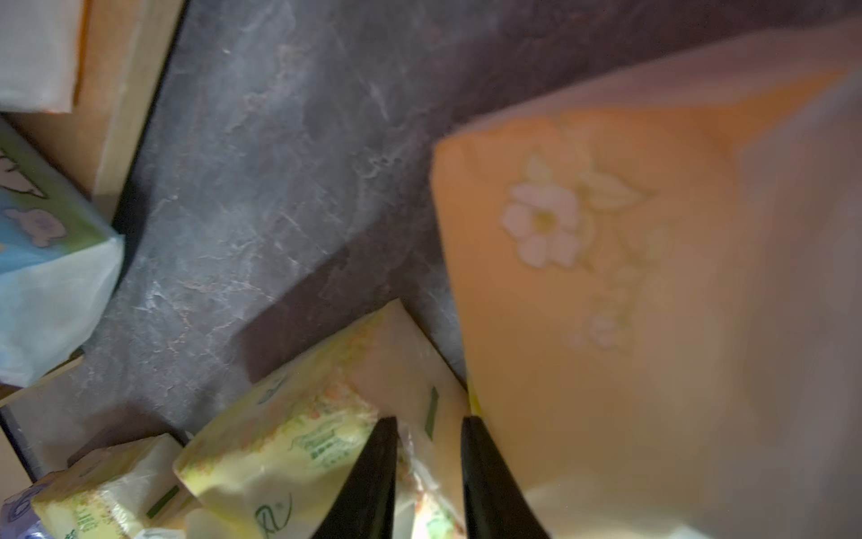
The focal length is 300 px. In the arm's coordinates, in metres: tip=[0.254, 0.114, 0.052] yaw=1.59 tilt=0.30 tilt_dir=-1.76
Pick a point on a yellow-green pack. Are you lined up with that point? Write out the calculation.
Yellow-green pack: at (288, 444)
Where the gripper would land: (427, 436)
Gap right in the picture ≈ -0.044 m
Gap up in the picture ≈ -0.006 m
Picture right, in the arm's axes = (cos(yaw), sin(yaw)) = (cos(1.59), sin(1.59)) = (-0.019, 1.000)
Picture up, in the arm's axes = (-sin(yaw), cos(yaw)) = (-1.000, -0.019)
Move = gap right * picture right + gap up * picture up = -0.044 * (-0.019, 1.000) + (-0.006) * (-1.000, -0.019) = (0.007, -0.044) m
Target = tip + move = (0.254, 0.114) + (0.007, -0.044) = (0.261, 0.070) m
Length of the move = sqrt(0.007^2 + (-0.044)^2) = 0.045 m
Lined up (within 0.02 m)? 0.045 >= 0.02, so no
